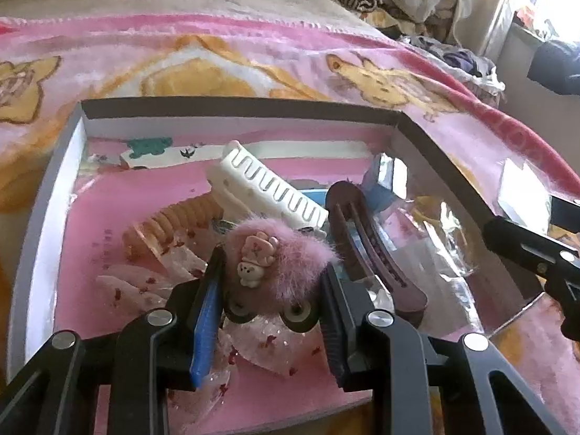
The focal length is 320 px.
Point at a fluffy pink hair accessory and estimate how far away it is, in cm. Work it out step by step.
Position in the image: (275, 263)
Opposite edges: (224, 245), (317, 291)
Apparent size = √((317 − 224)² + (291 − 245)²) = 104 px
Real size ≈ 3.3 cm
Depth = focal length × real size ÷ apparent size = 320 × 3.3 ÷ 104 = 10.2 cm
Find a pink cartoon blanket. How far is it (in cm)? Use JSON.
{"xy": [1, 110], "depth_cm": 24.5}
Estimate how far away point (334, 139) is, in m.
0.296
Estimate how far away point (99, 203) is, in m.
0.192
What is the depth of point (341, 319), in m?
0.078
